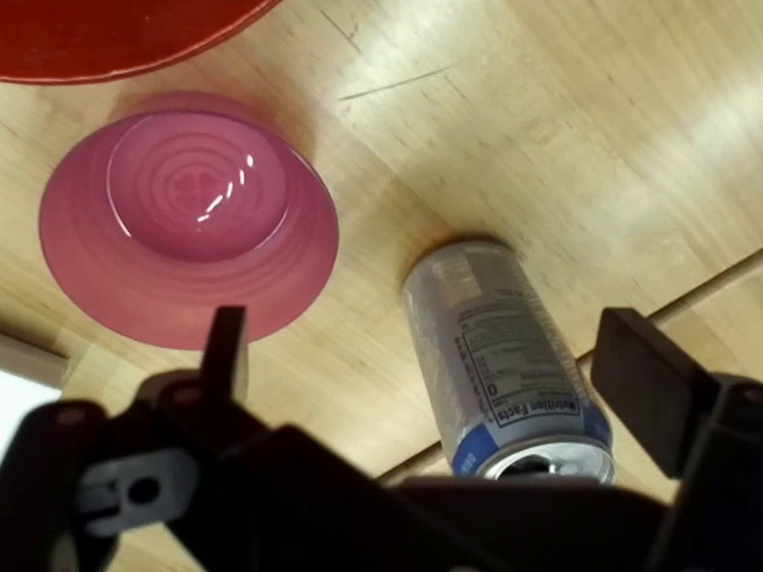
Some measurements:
For the log: distance between the opened silver-and-blue drink can located at (504, 356) and the pink translucent bowl located at (192, 208)?
A. 6.6 cm B. 15.4 cm C. 10.1 cm

B. 15.4 cm

How wide does the hand have to open to take the pink translucent bowl?
A. 20.2 cm B. 11.5 cm C. 35.4 cm D. 6.5 cm

B. 11.5 cm

Looking at this photo, is the opened silver-and-blue drink can or the pink translucent bowl farther from where the picture was taken?
A. the opened silver-and-blue drink can B. the pink translucent bowl

B. the pink translucent bowl

